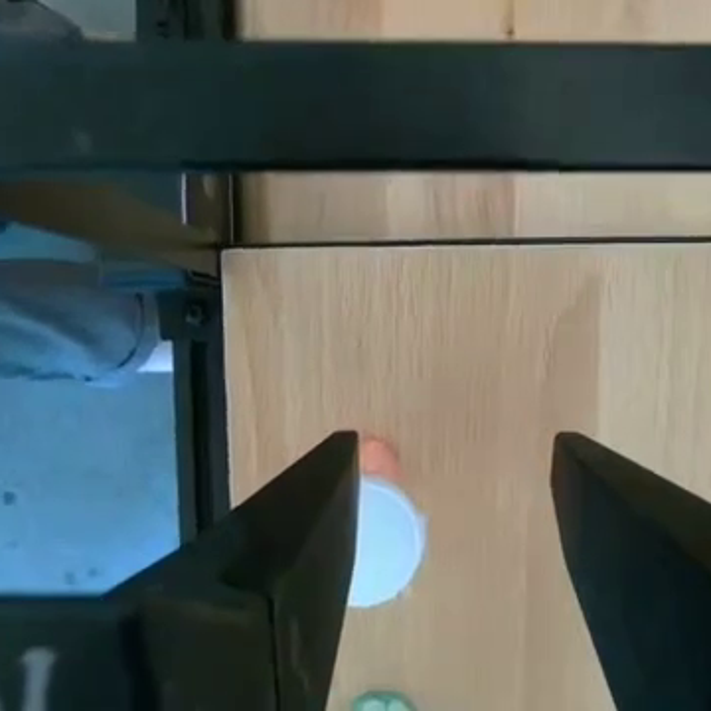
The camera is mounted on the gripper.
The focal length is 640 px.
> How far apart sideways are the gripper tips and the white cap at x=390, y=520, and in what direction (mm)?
left by 13 mm
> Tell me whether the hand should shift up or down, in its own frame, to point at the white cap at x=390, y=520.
down
